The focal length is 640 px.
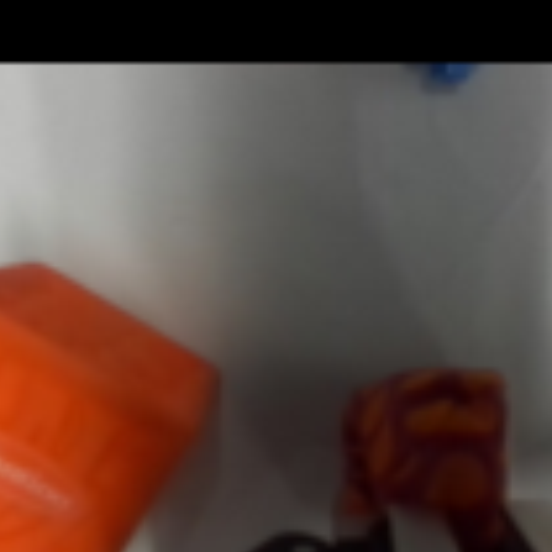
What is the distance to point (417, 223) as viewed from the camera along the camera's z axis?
0.548 ft

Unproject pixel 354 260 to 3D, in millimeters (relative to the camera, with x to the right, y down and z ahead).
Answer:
(20, -4, 168)

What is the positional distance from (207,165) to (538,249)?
87 millimetres

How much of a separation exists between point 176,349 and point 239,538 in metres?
0.059

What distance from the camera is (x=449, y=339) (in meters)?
0.168

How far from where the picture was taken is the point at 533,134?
16.5 centimetres

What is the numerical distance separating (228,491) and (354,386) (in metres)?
0.046

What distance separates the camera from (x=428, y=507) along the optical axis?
11.1 cm

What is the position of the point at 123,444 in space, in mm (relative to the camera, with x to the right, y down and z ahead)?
(-29, 32, 119)

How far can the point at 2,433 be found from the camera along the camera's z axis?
11.8 centimetres

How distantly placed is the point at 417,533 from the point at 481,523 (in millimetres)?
16

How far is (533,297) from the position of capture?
168mm

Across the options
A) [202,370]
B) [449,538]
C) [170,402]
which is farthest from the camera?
[202,370]

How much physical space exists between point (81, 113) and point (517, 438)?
14.1cm

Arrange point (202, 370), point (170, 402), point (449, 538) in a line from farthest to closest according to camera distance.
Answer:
1. point (202, 370)
2. point (170, 402)
3. point (449, 538)

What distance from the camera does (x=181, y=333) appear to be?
0.169m

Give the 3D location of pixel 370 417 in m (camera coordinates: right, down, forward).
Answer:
(0.020, 0.029, 0.128)

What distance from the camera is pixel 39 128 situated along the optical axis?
166 millimetres

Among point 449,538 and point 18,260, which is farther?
point 18,260

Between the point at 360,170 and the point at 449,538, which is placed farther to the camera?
the point at 360,170

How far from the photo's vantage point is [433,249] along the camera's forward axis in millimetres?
167

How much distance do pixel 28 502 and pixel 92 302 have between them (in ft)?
0.179

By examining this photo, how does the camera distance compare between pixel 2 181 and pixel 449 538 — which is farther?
pixel 2 181
